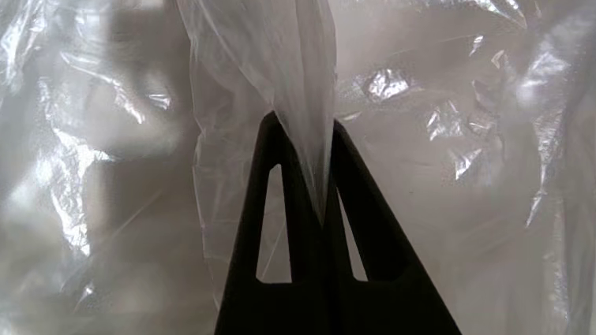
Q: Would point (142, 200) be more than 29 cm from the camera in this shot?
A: Nope
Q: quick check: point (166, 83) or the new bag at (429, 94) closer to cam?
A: Point (166, 83)
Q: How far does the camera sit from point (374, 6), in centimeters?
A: 19.9 cm
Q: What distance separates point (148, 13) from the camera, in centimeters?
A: 17.5 cm
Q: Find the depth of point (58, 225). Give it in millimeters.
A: 185 mm
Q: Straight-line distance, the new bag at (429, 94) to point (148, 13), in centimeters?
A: 11.6 cm
